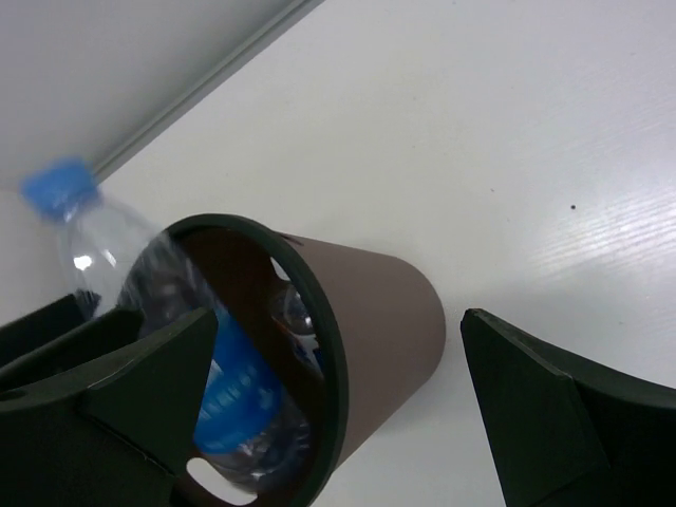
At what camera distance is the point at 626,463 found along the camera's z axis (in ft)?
0.211

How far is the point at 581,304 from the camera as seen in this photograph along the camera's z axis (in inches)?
14.29

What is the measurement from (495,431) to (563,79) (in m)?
0.367

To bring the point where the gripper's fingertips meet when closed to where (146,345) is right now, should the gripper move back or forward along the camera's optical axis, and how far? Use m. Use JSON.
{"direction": "back", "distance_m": 0.042}

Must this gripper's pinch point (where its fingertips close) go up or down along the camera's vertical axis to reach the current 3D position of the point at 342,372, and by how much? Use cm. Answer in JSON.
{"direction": "down", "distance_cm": 3.6}

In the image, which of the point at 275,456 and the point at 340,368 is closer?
the point at 340,368

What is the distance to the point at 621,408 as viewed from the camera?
0.066 m

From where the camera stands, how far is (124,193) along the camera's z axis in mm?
710

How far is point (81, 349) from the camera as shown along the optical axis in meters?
0.170

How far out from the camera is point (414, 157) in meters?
0.445

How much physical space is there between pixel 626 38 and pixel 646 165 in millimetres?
112

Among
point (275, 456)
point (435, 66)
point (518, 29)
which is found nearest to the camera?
point (275, 456)

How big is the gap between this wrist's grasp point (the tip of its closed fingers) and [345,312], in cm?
8.3

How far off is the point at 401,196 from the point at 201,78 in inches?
15.43

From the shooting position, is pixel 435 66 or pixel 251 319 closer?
pixel 251 319

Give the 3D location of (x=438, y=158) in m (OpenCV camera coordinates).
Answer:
(0.097, -0.104, 0.432)

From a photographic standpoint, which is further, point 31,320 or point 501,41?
point 501,41

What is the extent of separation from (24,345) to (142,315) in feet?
0.284

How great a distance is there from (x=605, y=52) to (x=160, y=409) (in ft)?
1.422

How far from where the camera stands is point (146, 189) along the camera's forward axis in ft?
2.224

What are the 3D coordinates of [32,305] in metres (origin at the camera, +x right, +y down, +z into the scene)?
(-0.597, 0.090, 0.781)

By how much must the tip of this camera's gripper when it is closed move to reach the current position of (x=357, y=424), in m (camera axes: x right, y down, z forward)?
(0.009, 0.070, 0.081)

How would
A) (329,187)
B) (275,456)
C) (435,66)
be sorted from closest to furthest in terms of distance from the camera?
(275,456) → (435,66) → (329,187)

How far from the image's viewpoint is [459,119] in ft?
1.384

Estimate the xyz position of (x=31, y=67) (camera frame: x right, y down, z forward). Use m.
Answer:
(-0.412, -0.251, 0.539)

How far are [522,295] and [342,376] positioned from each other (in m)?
0.246

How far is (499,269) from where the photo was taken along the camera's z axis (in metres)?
0.399
